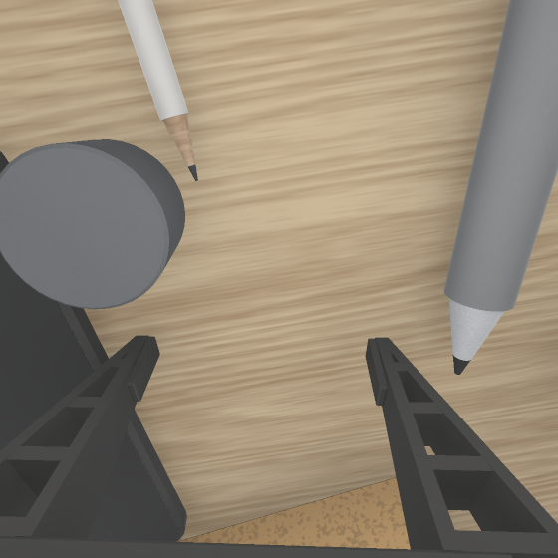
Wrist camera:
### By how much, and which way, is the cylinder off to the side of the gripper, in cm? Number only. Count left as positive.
3.4

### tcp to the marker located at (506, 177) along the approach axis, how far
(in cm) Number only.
0.6

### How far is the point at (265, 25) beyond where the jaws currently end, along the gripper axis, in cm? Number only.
2.3

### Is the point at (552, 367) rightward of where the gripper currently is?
Yes

